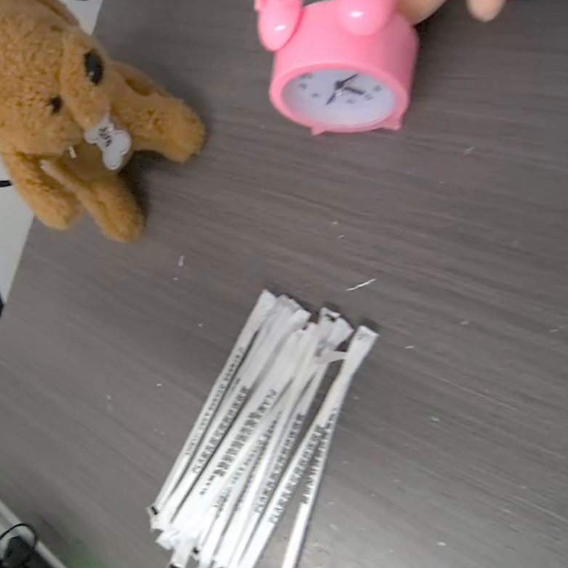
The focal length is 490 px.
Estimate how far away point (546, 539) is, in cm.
32.3
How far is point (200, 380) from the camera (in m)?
0.470
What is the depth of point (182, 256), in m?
0.495
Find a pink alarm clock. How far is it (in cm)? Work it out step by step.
Position in the image: (341, 43)
Opposite edges: (274, 62), (417, 39)
Size in the image = sqrt((417 - 274)^2 + (62 - 39)^2) = 145 px
Physical size: about 9.7 cm
Distance from the camera = focal length * physical size / size in the image = 490 * 9.7 / 145 = 32.8 cm
